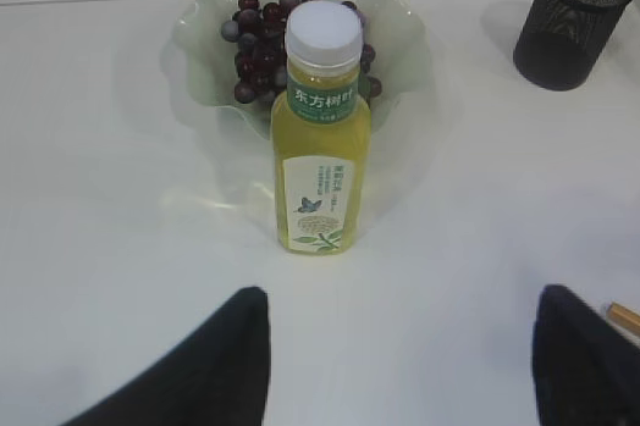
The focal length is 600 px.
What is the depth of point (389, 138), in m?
0.538
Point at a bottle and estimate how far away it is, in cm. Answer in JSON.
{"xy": [321, 133], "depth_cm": 35.1}
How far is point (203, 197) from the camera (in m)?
0.479
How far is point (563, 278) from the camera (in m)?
0.475
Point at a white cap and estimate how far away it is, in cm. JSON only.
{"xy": [324, 37], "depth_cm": 30.8}
